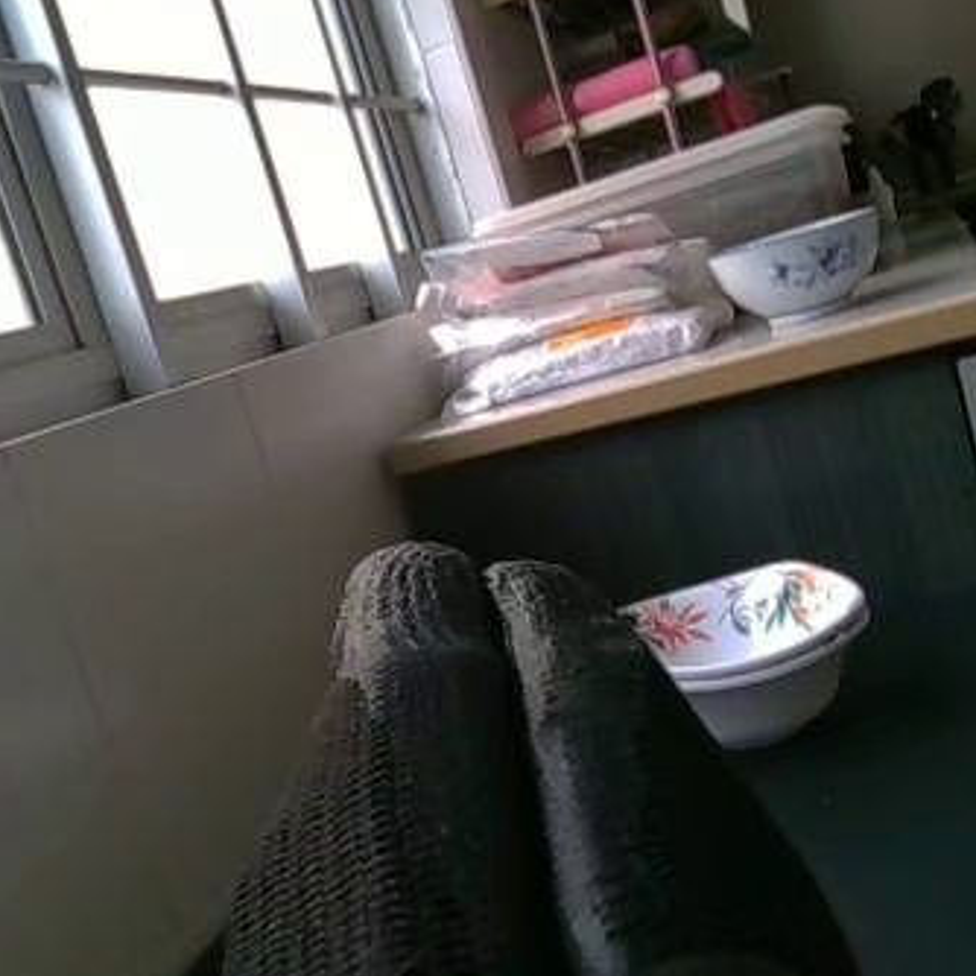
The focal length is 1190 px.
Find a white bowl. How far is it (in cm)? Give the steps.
Position in the image: (793, 276)
Edges: (733, 295), (875, 251)
Span in pixels = √((875 − 733)² + (295 − 251)²) = 149 px
Real span ≈ 9.5 cm
Distance from the camera = focal length × real span ÷ span in pixels = 1190 × 9.5 ÷ 149 = 75.9 cm
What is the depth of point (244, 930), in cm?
6.6
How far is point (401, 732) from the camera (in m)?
0.07
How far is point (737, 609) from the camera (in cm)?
65.0
